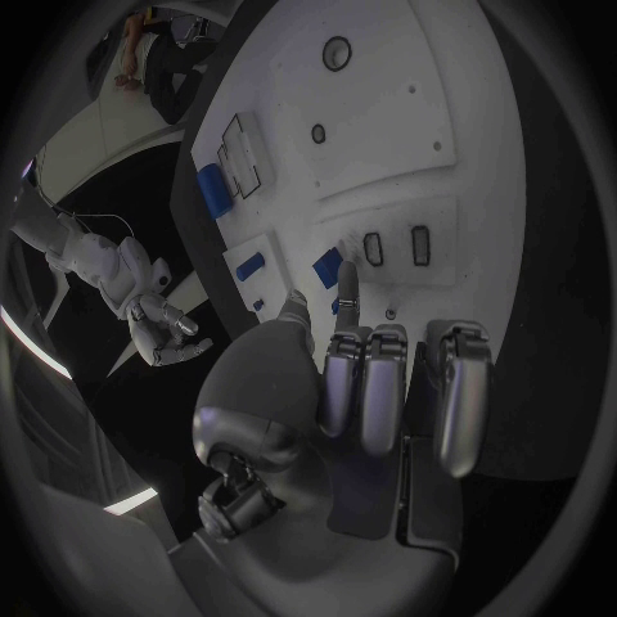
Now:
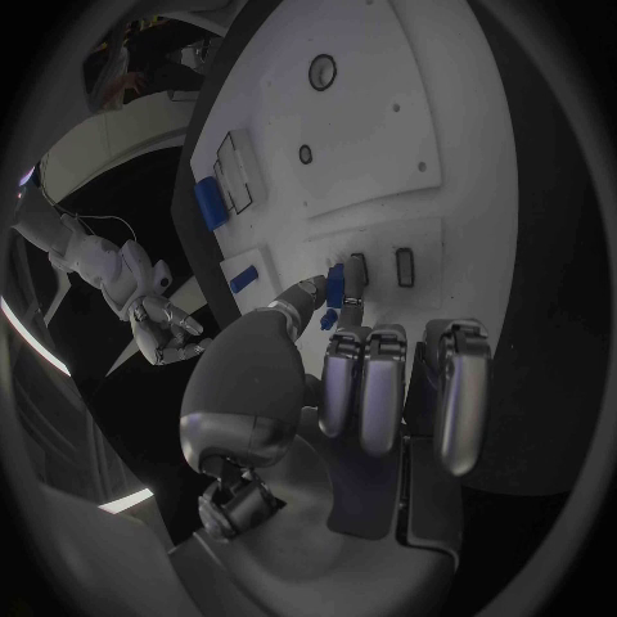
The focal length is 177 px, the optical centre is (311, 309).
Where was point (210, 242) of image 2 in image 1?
[212, 232]
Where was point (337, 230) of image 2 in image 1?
[350, 211]
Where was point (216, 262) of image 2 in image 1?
[219, 253]
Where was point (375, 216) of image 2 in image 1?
[390, 195]
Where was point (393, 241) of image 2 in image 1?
[409, 219]
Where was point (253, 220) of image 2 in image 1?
[260, 205]
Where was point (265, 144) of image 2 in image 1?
[274, 126]
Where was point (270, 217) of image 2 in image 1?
[278, 201]
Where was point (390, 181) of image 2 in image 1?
[406, 160]
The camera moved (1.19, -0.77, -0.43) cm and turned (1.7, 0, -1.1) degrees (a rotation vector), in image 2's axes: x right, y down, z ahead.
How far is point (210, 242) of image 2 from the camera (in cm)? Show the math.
In image 1: (212, 232)
Lens distortion: too large to triangulate
Depth ≈ 34.7 cm
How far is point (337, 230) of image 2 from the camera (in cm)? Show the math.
In image 1: (350, 211)
Lens distortion: too large to triangulate
Depth ≈ 14.3 cm
